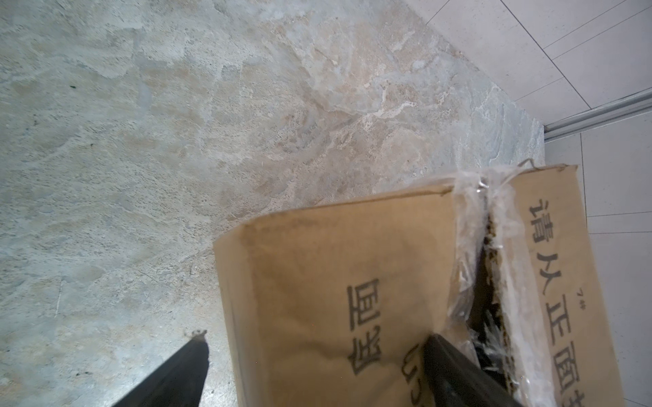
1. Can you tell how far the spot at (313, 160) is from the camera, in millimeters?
About 268 mm.
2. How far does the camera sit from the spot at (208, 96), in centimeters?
Looks like 22.3 cm.
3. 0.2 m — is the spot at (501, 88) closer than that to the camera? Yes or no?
No.
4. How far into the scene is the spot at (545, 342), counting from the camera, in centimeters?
Maybe 10.6 cm.
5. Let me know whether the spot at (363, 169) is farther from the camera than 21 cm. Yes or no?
Yes.
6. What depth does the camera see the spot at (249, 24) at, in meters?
0.250 m.
